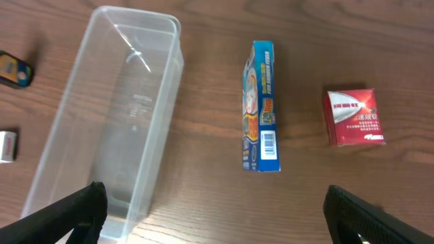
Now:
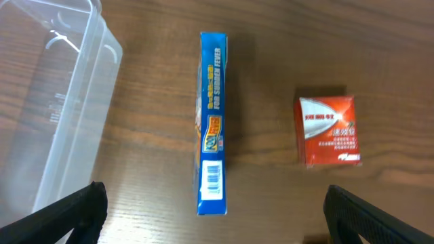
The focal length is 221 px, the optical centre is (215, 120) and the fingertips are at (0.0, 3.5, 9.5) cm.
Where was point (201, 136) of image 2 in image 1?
[257, 115]
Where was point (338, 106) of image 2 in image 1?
[360, 96]
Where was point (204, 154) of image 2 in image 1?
[261, 126]
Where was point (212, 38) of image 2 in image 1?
[262, 44]
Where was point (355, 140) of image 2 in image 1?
[378, 123]
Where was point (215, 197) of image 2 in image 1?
[271, 157]
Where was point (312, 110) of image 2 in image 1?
[339, 100]
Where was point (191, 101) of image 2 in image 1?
[238, 98]
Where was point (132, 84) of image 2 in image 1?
[191, 86]
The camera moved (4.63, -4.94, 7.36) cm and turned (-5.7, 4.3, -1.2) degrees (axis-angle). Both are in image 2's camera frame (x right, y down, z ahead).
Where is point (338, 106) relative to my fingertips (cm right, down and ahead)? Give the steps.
Match in image 1: (360, 96)
Lens distortion: small
With the camera's turn undone = (360, 96) rotated by (5.7, -4.3, 1.2) degrees = (340, 78)
Parallax in y = 78 - 106 = -28 px
Pixels from centre = 78 - 120 = -42 px
Depth = (focal length * move down - pixels from centre * move ahead) / parallax = (221 * (-4.94) - (-42) * 7.36) / (-28) = (-1091.74 - (-309.12)) / (-28) = -782.62 / (-28) = 28.0 cm
Right of the camera ≈ 15.8 cm
Down from the camera ≈ -1.9 cm
Offset = (right, down, depth) - fingertips = (15.8, -1.9, 28.0) - (0.0, 3.5, 9.5) = (15.8, -5.4, 18.5) cm
If I closed now, would that point be between the fingertips? no
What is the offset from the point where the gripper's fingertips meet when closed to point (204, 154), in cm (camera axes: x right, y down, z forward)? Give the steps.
Match in image 1: (261, 126)
Lens distortion: small
With the camera's turn undone = (261, 126) rotated by (5.7, -4.3, 1.2) degrees = (244, 105)
Parallax in y = 105 - 154 = -49 px
Pixels from centre = 105 - 120 = -15 px
Depth = (focal length * move down - pixels from centre * move ahead) / parallax = (221 * (-4.94) - (-15) * 7.36) / (-49) = (-1091.74 - (-110.4)) / (-49) = -981.34 / (-49) = 20.0 cm
Right of the camera = (x - centre x) * depth / focal length = (204 - 215) * 20.0 / 221 = -1.0 cm
Down from the camera = (y - centre y) * depth / focal length = (154 - 120) * 20.0 / 221 = 3.1 cm
Offset = (right, down, depth) - fingertips = (-1.0, 3.1, 20.0) - (0.0, 3.5, 9.5) = (-1.0, -0.4, 10.5) cm
If I closed now, would that point be between the fingertips? no
